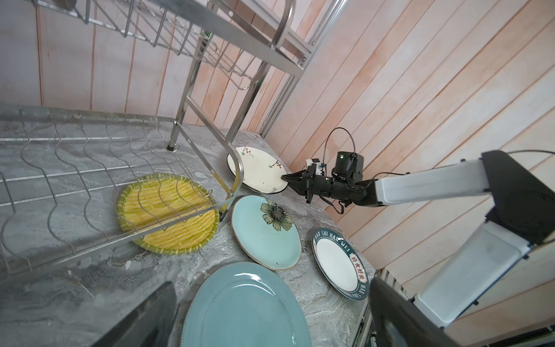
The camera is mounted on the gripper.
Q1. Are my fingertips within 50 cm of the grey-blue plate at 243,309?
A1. Yes.

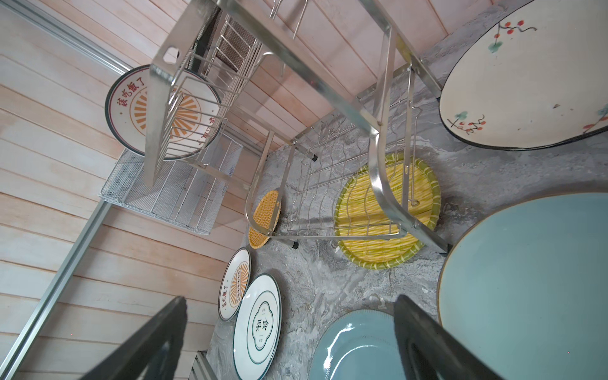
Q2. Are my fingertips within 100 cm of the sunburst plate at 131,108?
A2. Yes.

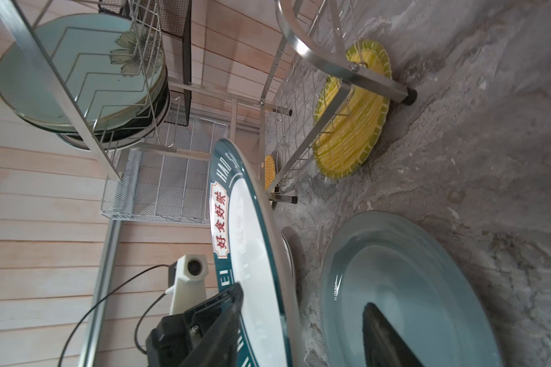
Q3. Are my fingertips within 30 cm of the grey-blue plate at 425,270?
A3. Yes.

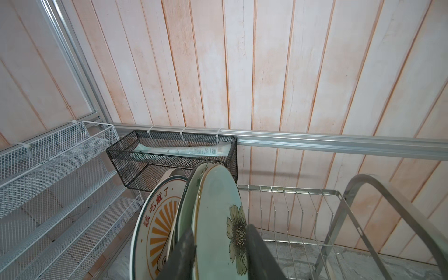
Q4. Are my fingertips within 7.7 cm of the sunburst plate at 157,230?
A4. No.

